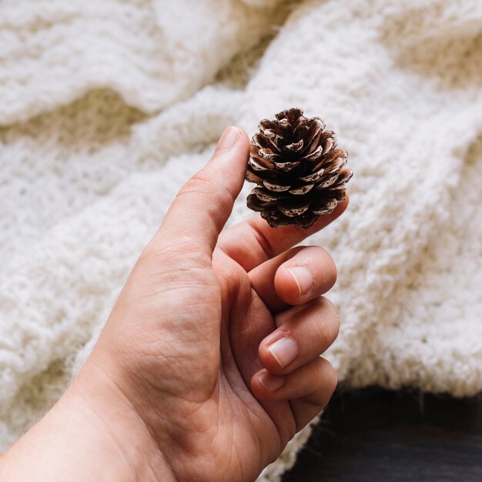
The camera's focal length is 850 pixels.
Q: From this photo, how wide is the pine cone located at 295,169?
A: 4.4 centimeters
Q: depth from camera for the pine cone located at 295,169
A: 36.3 centimeters
